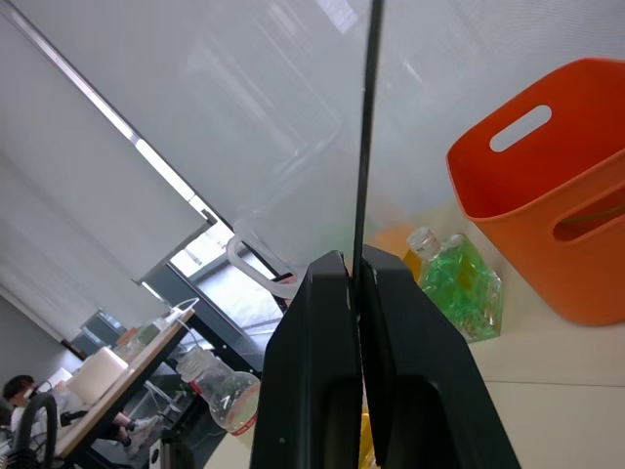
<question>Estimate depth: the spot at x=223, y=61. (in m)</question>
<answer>Roughly 0.921 m</answer>
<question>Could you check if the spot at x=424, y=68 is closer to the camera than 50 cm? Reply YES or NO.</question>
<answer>NO</answer>
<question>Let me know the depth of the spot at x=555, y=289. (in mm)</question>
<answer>Roughly 322 mm</answer>
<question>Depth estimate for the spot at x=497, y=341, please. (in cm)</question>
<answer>Roughly 40.6 cm</answer>
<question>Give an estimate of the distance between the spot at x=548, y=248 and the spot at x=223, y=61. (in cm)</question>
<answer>Roughly 85.3 cm</answer>
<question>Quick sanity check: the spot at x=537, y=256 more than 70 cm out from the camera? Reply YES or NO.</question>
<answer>NO</answer>
